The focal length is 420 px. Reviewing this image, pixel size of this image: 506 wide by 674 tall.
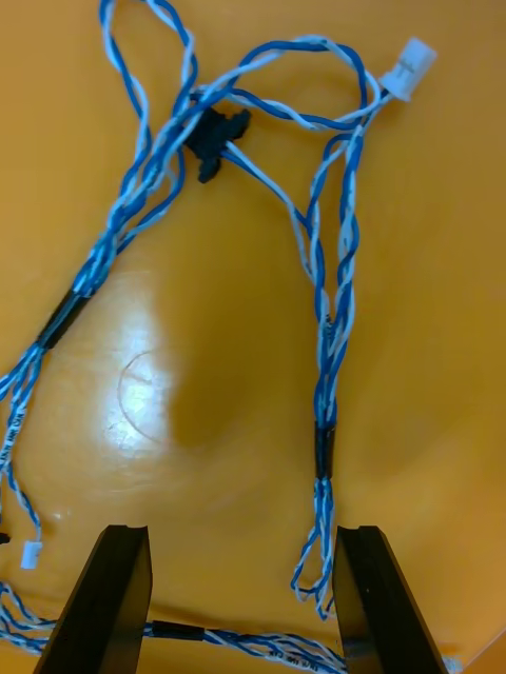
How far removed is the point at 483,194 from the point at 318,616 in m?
0.14

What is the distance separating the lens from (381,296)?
9.5 cm

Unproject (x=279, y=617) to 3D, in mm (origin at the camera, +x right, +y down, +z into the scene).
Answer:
(13, 101, 149)

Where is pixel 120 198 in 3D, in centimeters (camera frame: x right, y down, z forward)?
(-2.5, -2.8, 8.4)

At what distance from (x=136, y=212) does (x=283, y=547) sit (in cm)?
10.9

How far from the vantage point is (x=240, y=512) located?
0.13 metres

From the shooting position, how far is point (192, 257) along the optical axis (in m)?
0.09

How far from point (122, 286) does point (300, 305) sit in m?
0.04

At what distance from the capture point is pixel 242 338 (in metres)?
0.10

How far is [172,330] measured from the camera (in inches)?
4.02

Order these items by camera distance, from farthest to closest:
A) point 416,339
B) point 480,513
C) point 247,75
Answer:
point 480,513
point 416,339
point 247,75

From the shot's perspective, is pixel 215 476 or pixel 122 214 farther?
pixel 215 476

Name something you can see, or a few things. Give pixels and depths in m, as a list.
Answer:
- white connector (408, 63): 0.076 m

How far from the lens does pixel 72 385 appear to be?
111 mm

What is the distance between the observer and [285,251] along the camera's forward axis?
0.303 ft

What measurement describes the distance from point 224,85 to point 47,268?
5.6 cm

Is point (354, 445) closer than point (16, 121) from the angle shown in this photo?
No

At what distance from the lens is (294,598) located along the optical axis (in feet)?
0.47
